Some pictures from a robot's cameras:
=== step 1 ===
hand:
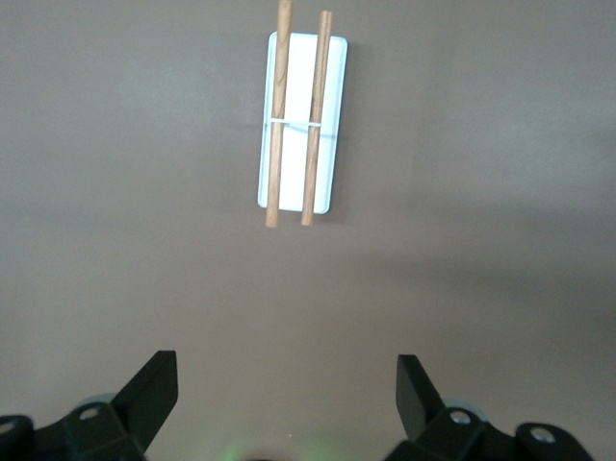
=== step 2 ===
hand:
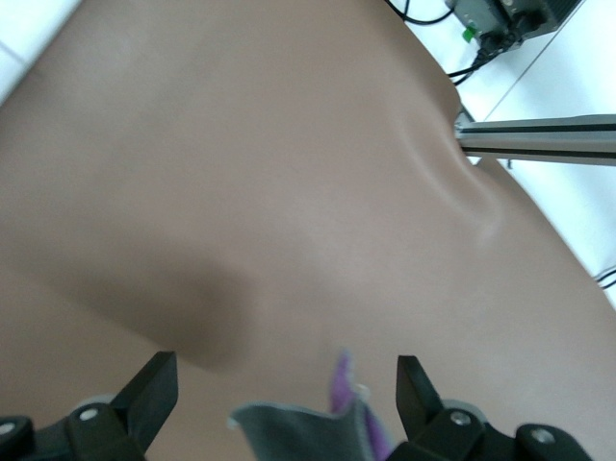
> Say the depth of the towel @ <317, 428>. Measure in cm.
29.0 centimeters
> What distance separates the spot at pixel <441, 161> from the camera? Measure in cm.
57.9 centimeters
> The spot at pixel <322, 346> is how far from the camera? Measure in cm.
58.9 centimeters
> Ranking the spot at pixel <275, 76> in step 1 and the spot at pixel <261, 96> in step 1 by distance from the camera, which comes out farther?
the spot at pixel <261, 96> in step 1
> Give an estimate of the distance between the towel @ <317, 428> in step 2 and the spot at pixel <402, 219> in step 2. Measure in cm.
36.9 centimeters
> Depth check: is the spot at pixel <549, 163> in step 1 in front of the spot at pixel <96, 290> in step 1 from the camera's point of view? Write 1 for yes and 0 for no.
1
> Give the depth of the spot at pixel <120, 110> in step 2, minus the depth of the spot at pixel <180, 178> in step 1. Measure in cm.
-12.2 centimeters
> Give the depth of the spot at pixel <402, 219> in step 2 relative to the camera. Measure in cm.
58.4 centimeters
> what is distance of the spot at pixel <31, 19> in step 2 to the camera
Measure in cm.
38.6 centimeters
